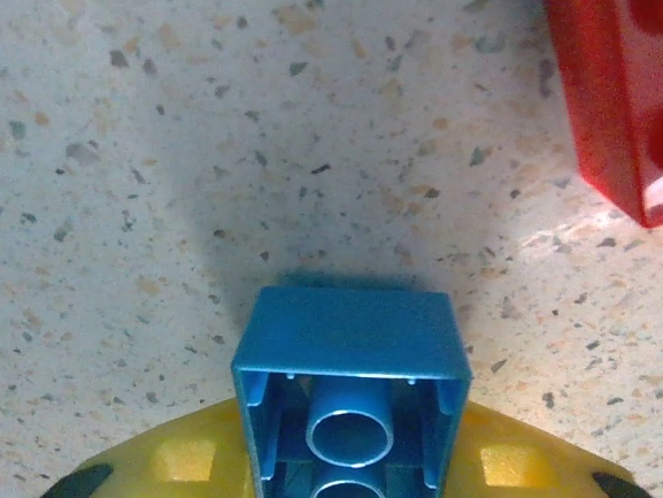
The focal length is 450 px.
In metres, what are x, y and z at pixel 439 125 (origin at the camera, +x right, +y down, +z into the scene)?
(0.016, -0.018, 0.066)

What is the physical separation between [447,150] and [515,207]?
1.5cm

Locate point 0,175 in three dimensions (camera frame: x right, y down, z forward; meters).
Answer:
(-0.056, -0.012, 0.076)

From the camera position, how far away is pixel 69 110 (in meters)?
0.070

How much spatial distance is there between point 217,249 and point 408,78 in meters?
0.042

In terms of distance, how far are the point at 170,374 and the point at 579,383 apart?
0.083 meters

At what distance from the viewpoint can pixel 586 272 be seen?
0.245ft

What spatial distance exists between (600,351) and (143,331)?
8.8 centimetres

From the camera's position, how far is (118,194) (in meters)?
0.076

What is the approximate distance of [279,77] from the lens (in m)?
0.065

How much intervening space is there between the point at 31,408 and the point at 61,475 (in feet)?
0.079

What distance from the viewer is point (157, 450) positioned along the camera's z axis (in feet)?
0.223

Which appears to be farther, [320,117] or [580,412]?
[580,412]

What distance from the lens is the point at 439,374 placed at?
0.195 ft

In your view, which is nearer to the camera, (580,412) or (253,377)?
(253,377)

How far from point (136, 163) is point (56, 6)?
0.077ft

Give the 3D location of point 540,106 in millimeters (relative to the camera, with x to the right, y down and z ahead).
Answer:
(30, -20, 63)

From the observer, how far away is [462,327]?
82 mm

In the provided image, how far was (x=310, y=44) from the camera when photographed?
0.206ft

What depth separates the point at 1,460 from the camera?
113mm
